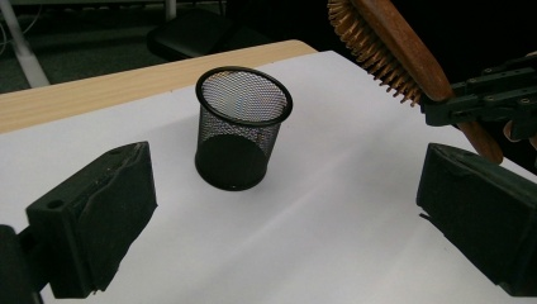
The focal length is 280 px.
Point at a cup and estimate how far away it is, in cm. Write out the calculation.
Location: (245, 99)
Edge pixels: (243, 67), (243, 189)
Size in the image = 189 - 67 = 122 px
True size ~ 12.7 cm
Distance from the camera = focal length * true size / size in the image = 280 * 12.7 / 122 = 29.1 cm
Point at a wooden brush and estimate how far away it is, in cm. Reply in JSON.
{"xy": [394, 56], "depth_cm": 22.3}
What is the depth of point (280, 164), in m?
0.34
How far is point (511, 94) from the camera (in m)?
0.23
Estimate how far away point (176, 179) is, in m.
0.29
